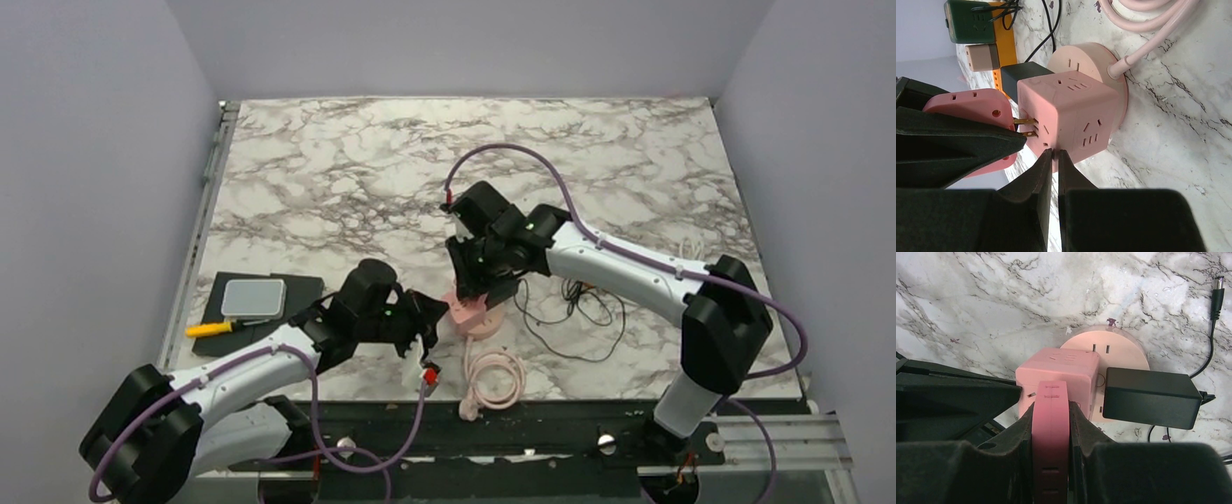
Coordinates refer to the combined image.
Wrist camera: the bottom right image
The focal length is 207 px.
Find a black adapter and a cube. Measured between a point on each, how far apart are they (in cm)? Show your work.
Black adapter: at (1151, 396), depth ≈ 15.4 cm
Cube: at (1058, 370), depth ≈ 15.1 cm
Gap in the image plane ≈ 7.2 cm
Depth gap = 15.4 − 15.1 = 0.3 cm
Distance = √(gap in the image plane² + depth gap²) = √(7.2² + 0.3²) = 7.2 cm
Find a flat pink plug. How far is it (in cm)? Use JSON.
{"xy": [1050, 425], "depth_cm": 9.6}
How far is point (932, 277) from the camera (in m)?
0.239
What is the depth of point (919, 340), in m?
0.280
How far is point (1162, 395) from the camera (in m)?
0.152
